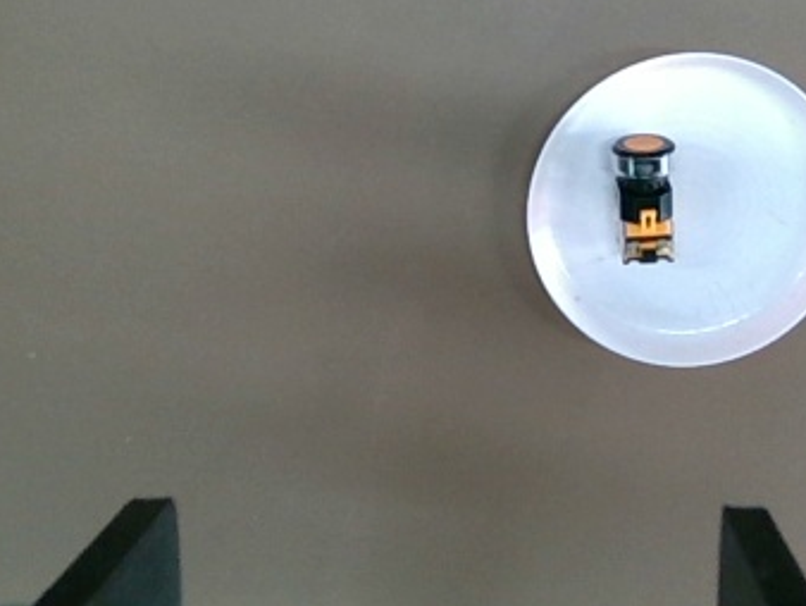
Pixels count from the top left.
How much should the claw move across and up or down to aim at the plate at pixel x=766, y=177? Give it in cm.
15.7 to the right and 2.5 up
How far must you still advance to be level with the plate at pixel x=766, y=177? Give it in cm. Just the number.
37.3
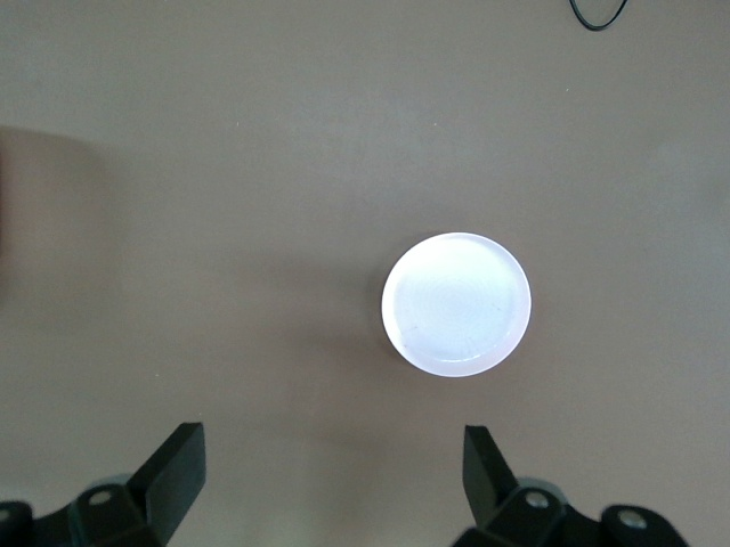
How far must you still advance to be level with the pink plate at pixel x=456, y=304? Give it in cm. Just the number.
39.8
